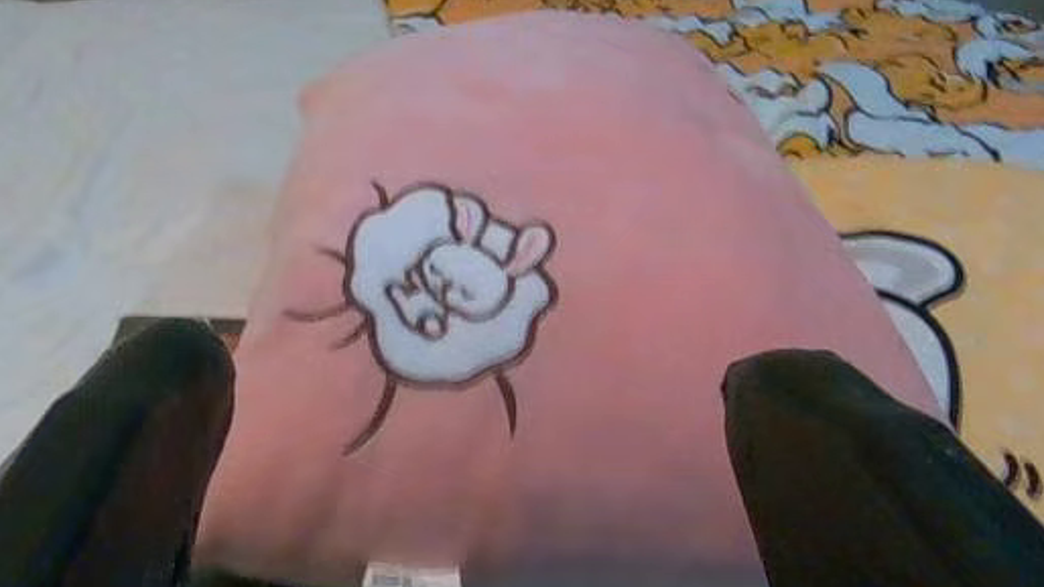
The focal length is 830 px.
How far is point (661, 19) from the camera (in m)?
0.954
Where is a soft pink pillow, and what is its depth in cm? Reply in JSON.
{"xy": [553, 173], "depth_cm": 31.0}
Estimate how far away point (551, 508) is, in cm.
24.1
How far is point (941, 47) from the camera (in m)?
0.873
